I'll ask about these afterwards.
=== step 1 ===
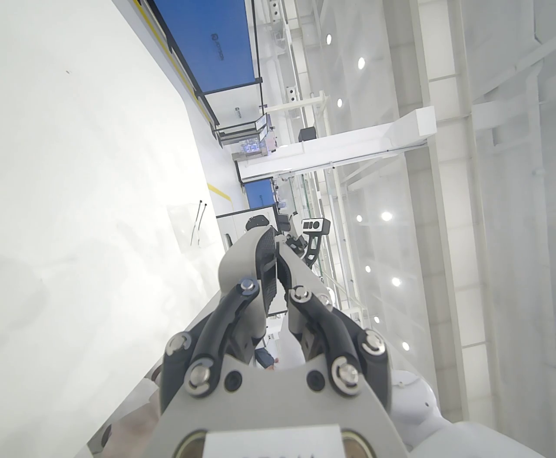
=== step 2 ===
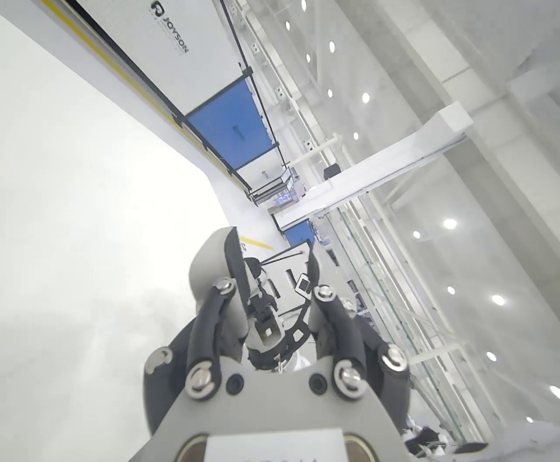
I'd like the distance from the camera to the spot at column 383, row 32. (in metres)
I'd say 2.76 m.
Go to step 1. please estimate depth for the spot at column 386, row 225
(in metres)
About 3.66 m from the camera.
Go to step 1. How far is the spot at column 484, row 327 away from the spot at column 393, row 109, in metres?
Roughly 3.37 m in a straight line.
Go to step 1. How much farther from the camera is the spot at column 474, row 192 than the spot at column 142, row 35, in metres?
by 1.03 m
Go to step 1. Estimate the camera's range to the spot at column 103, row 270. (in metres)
It's about 0.21 m away.
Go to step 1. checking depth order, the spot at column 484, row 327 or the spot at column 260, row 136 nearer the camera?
The spot at column 484, row 327 is closer.
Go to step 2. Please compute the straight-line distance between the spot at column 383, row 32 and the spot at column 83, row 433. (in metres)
That's roughly 4.48 m.
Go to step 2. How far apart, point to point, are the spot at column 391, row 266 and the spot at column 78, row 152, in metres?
Roughly 5.35 m.
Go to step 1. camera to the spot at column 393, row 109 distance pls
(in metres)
Depth: 2.96 m.
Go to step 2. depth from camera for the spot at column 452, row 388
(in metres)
I'd estimate 3.91 m.
